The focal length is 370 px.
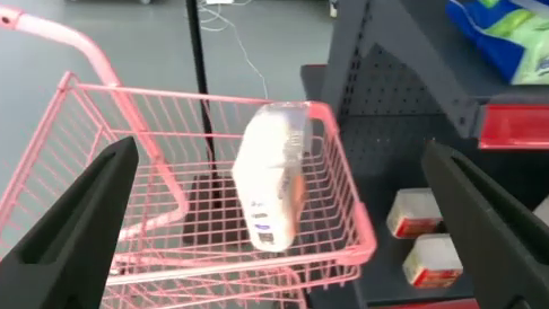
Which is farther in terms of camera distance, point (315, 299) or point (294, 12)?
point (294, 12)

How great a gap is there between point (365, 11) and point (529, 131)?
318 millimetres

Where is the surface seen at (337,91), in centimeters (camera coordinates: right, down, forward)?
(11.4, -11.5, 70.0)

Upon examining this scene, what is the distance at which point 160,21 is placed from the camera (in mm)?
2373

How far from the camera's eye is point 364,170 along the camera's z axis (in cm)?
84.5

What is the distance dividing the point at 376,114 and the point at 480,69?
0.349 meters

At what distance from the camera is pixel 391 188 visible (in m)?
0.831

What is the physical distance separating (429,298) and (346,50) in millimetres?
453

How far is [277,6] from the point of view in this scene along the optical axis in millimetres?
2524

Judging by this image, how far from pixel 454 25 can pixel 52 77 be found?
2.007 metres

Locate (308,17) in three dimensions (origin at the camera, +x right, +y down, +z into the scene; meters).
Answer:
(0.216, -0.885, 2.443)

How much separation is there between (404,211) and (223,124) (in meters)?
1.163

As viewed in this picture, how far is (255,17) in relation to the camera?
95.49 inches

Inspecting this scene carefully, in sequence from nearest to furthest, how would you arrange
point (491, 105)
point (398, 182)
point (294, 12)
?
1. point (491, 105)
2. point (398, 182)
3. point (294, 12)

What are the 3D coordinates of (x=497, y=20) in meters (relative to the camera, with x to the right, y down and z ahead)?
(0.212, -0.127, 0.368)

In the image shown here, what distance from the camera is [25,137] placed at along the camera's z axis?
159.1cm

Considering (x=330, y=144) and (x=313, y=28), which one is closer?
(x=330, y=144)

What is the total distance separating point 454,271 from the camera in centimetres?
61.6

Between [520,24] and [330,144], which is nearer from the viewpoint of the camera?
[520,24]

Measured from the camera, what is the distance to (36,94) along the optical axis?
1790 mm

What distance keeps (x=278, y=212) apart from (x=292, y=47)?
182.7 centimetres

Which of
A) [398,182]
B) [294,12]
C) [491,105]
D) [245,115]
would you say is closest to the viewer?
[491,105]

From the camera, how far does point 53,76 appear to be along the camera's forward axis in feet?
6.209
